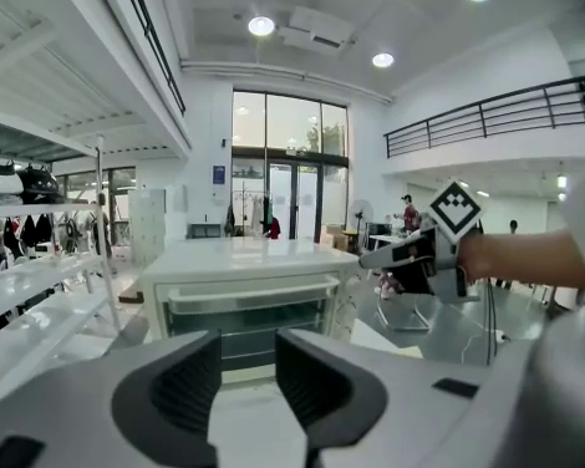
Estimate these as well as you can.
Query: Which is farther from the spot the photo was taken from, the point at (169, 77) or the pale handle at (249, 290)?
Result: point at (169, 77)
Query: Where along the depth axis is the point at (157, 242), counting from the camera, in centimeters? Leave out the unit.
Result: 339.7
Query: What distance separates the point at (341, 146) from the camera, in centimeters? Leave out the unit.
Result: 547.2
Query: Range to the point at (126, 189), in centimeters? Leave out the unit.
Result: 342.7
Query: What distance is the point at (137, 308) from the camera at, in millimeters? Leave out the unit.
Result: 1871
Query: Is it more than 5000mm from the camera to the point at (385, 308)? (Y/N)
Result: N
